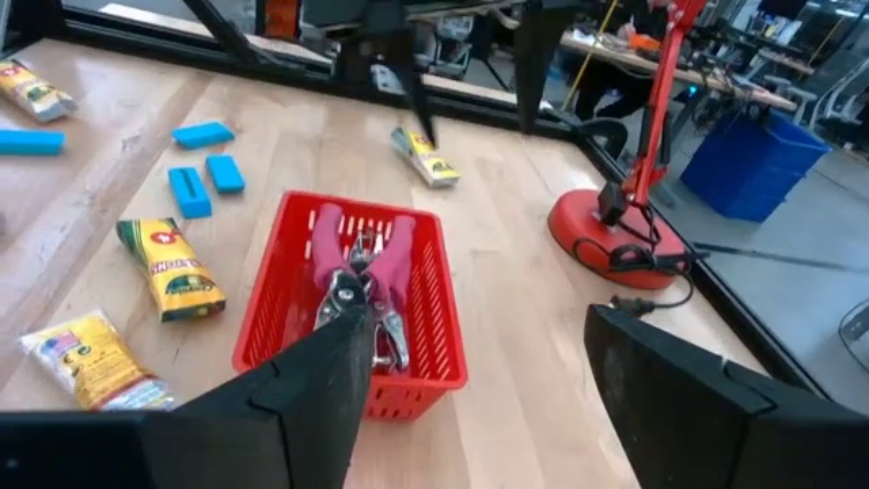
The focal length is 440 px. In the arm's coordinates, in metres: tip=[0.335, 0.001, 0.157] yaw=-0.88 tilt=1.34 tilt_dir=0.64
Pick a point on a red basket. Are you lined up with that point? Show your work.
Red basket: at (285, 298)
Spot straight below the gripper: below the image
Error right in the image ≈ -0.080 m
Error up in the image ≈ 0.137 m
Image right, in the arm's axes = (cos(yaw), sin(yaw)) = (cos(-0.88), sin(-0.88)) = (0.637, -0.771)
Image up, in the arm's axes = (-sin(yaw), cos(yaw)) = (0.771, 0.637)
Move = error right × image right + error up × image up = -0.080 × (0.637, -0.771) + 0.137 × (0.771, 0.637) = (0.055, 0.149) m
Goal = tip + move = (0.335, 0.001) + (0.055, 0.149) = (0.390, 0.150) m
Length of the move = √(0.055² + 0.149²) = 0.159 m
Lined up (within 0.02 m)? 0.159 ≥ 0.02, so no
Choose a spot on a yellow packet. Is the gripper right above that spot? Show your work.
Yellow packet: at (188, 296)
Spot straight below the gripper: below the image
Error right in the image ≈ -0.134 m
Error up in the image ≈ 0.119 m
Image right, in the arm's axes = (cos(yaw), sin(yaw)) = (cos(-0.88), sin(-0.88)) = (0.637, -0.771)
Image up, in the arm's axes = (-sin(yaw), cos(yaw)) = (0.771, 0.637)
Move = error right × image right + error up × image up = -0.134 × (0.637, -0.771) + 0.119 × (0.771, 0.637) = (0.006, 0.179) m
Goal = tip + move = (0.335, 0.001) + (0.006, 0.179) = (0.341, 0.180) m
Length of the move = √(0.006² + 0.179²) = 0.179 m
Lined up (within 0.02 m)? 0.179 ≥ 0.02, so no
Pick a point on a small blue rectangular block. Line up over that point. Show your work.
Small blue rectangular block: at (227, 178)
Spot straight below the gripper: below the image
Error right in the image ≈ -0.166 m
Error up in the image ≈ 0.265 m
Image right, in the arm's axes = (cos(yaw), sin(yaw)) = (cos(-0.88), sin(-0.88)) = (0.637, -0.771)
Image up, in the arm's axes = (-sin(yaw), cos(yaw)) = (0.771, 0.637)
Move = error right × image right + error up × image up = -0.166 × (0.637, -0.771) + 0.265 × (0.771, 0.637) = (0.099, 0.297) m
Goal = tip + move = (0.335, 0.001) + (0.099, 0.297) = (0.434, 0.298) m
Length of the move = √(0.099² + 0.297²) = 0.313 m
Lined up before moving (within 0.02 m)? 0.313 ≥ 0.02, so no
